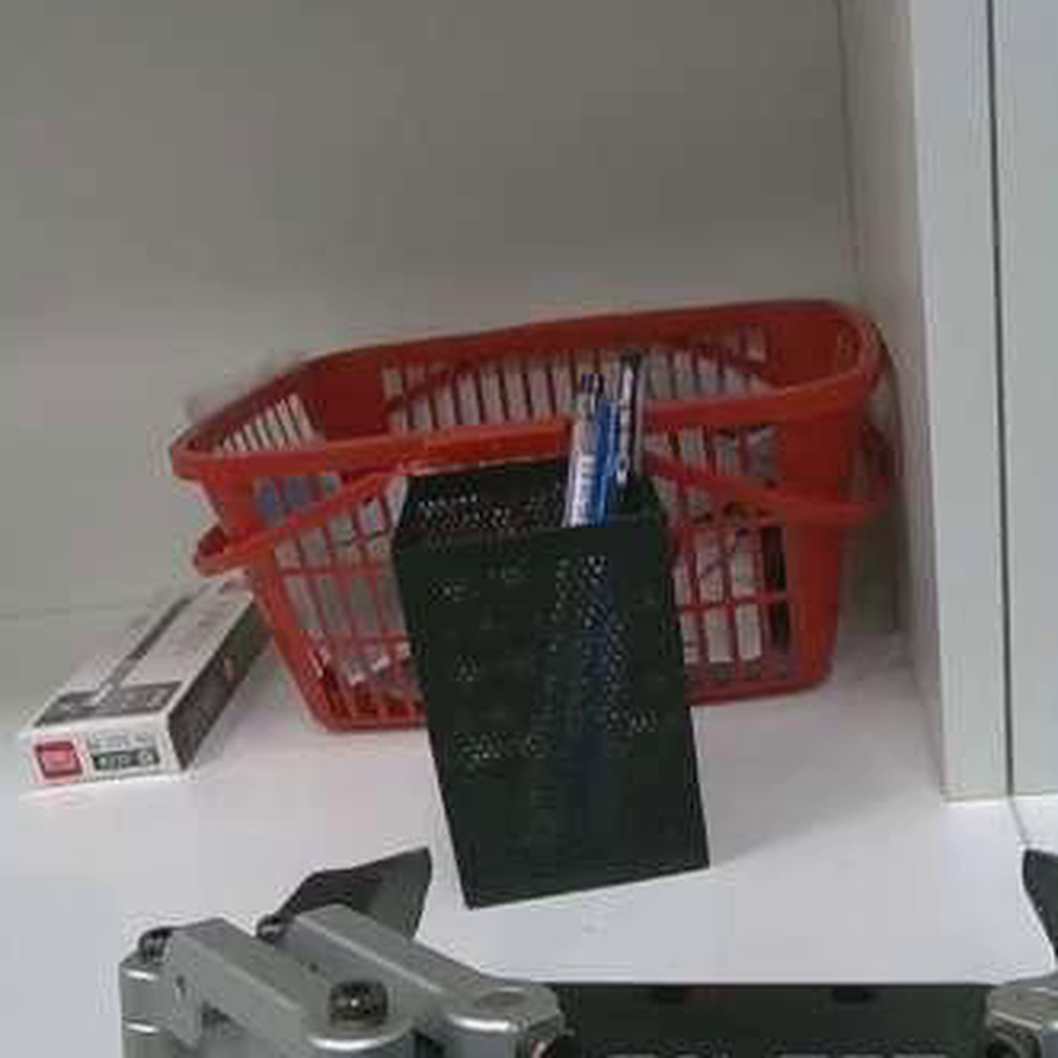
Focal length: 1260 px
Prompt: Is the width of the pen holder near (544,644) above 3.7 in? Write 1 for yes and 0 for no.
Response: 0

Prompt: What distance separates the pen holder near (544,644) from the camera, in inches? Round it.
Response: 13

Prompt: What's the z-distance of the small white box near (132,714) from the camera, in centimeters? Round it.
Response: 46

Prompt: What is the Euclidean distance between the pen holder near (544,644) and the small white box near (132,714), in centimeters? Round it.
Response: 21

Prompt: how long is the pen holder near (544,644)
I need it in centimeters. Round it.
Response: 13

